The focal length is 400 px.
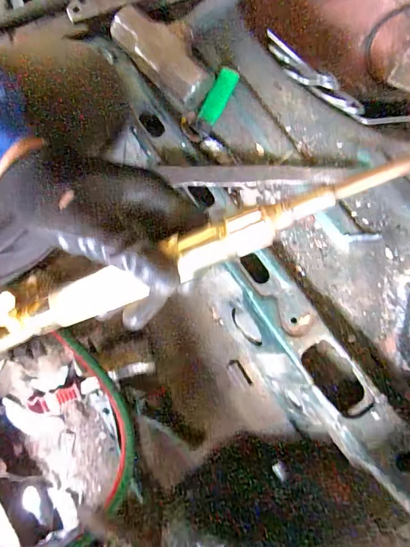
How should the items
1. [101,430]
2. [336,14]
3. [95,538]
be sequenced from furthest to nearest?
[101,430] > [336,14] > [95,538]

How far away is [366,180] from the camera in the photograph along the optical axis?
0.237 m

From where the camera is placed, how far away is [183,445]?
61.5 cm

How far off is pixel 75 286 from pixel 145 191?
80 mm

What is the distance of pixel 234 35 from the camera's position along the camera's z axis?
17.34 inches

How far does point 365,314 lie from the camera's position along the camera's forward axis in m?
0.448

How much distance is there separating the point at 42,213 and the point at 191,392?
0.422 metres

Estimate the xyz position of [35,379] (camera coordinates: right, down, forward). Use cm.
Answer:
(-28.3, 16.5, 68.6)

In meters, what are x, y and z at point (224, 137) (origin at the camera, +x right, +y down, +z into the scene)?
(0.021, -0.162, 0.447)

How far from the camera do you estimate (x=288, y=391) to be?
48.2 centimetres

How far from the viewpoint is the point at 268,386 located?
1.689ft

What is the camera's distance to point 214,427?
591mm

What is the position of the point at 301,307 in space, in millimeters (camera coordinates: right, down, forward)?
(96, 28, 430)

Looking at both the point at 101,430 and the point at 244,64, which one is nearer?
the point at 244,64

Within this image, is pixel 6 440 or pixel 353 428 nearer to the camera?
pixel 353 428

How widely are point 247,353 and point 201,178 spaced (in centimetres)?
22.5

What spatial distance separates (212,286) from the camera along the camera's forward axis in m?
0.498

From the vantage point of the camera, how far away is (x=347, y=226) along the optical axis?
43.8 cm

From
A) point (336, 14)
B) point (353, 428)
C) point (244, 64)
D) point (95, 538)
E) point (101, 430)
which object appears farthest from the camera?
point (101, 430)

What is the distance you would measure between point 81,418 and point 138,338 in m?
0.182

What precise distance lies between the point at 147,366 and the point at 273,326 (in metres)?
0.263

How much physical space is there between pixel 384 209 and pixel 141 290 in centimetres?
30.8
